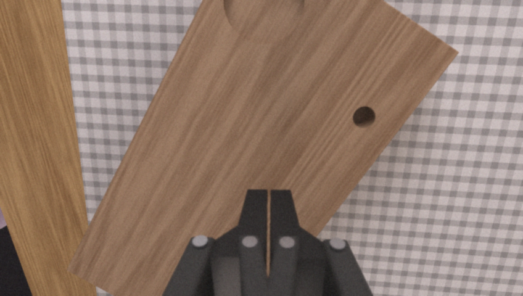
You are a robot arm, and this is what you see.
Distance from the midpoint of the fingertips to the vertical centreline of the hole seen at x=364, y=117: 5.3 cm
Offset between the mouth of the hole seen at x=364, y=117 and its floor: 1.0 cm
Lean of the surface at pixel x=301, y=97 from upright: 90 degrees
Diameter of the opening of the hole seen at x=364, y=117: 0.9 cm
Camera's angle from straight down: 17 degrees
